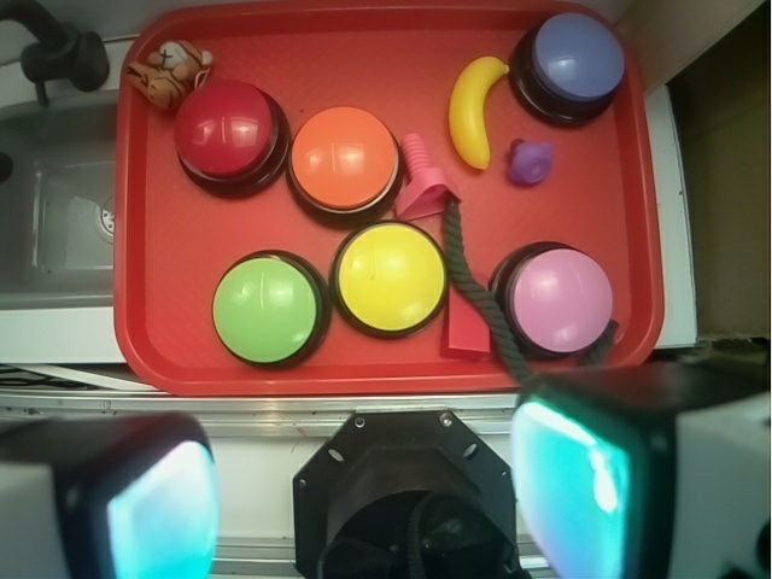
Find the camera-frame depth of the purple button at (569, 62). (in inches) The z-distance from the camera to the purple button at (569, 62) is 10.8 in.
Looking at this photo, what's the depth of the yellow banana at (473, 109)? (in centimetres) Relative to the camera, the yellow banana at (473, 109) sits at a depth of 28.5 cm.
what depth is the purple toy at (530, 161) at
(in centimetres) The range from the camera to the purple toy at (530, 161) is 28.0 cm.
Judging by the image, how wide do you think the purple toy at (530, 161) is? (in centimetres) A gripper closing on the purple toy at (530, 161) needs an opening of about 3.2 cm.
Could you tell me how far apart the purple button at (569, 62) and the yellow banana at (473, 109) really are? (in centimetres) From the purple button at (569, 62) to the yellow banana at (473, 109) it is 7.8 cm.
